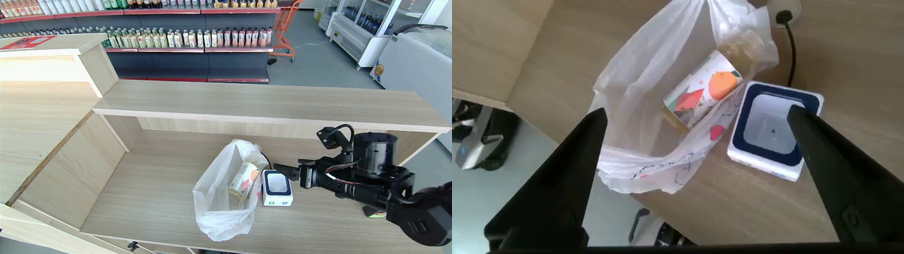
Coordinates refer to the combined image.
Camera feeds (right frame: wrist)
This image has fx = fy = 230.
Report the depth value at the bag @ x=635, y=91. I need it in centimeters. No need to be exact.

41

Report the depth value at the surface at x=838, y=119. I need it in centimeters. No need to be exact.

31

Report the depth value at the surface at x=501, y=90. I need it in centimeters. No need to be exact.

60

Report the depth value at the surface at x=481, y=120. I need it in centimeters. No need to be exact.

155

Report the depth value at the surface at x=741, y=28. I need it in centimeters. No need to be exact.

34

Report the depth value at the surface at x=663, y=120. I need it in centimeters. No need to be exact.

40

